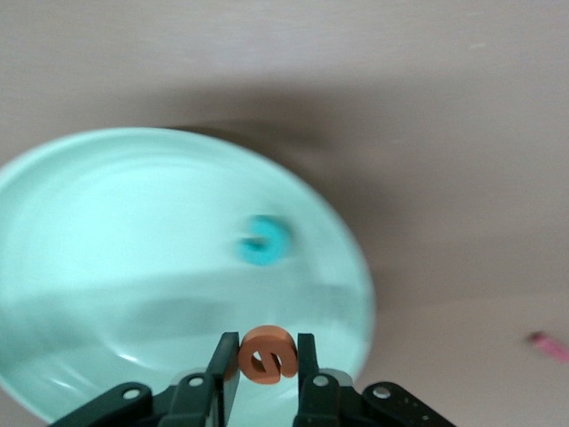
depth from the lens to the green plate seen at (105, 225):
7 inches
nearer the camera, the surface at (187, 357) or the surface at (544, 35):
The surface at (544, 35)
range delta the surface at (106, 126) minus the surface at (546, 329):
-2 inches
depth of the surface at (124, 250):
7 inches
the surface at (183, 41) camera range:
6 inches
